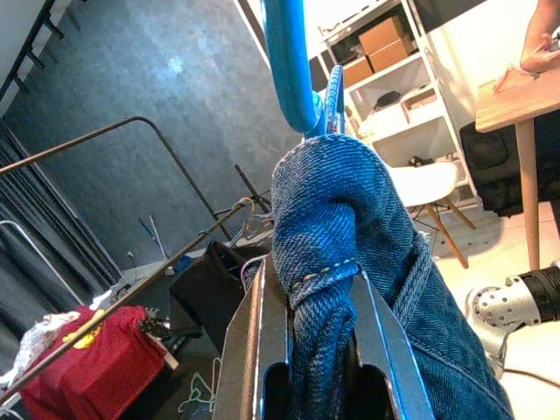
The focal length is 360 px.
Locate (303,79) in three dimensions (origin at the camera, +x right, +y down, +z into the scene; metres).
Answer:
(0.005, -0.032, 0.089)

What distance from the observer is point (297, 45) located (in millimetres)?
87

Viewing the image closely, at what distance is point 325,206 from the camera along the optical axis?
0.082m

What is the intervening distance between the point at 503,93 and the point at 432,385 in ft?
4.513

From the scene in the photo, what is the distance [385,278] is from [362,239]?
0.017m

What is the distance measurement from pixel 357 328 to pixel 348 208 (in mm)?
28

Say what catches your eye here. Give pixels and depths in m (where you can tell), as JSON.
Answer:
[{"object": "white chair", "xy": [424, 188]}, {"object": "blue plastic hanger", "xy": [285, 61]}, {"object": "wooden table", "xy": [525, 97], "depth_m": 1.061}, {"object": "red garment", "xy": [79, 367]}, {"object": "dark clothes rail", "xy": [120, 301]}]

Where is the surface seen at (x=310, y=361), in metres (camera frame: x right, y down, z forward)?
(0.005, 0.029, 0.068)

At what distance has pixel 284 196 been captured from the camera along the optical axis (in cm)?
8.5

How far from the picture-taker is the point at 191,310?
1.008 m

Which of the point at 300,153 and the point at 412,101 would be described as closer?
the point at 300,153

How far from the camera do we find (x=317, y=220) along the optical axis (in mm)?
80

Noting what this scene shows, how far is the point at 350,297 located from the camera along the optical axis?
2.94 inches

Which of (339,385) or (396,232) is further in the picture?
(396,232)

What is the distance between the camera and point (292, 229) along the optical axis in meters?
0.080

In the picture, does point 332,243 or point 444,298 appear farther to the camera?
point 444,298

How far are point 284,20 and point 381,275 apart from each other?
7.4 cm

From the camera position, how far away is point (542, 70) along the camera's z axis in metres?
1.138
